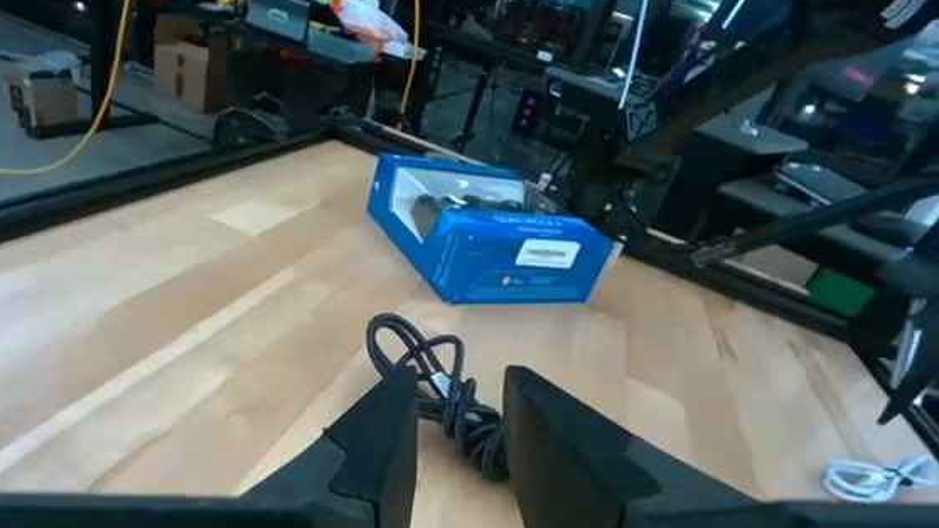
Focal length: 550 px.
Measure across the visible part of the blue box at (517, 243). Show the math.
True size ≈ 24.3 cm
Opposite edges: (371, 216), (611, 261)
Size in the image = √((611 − 371)² + (261 − 216)²) = 244 px
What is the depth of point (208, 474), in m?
0.262
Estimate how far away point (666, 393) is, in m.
0.446
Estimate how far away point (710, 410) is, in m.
0.442
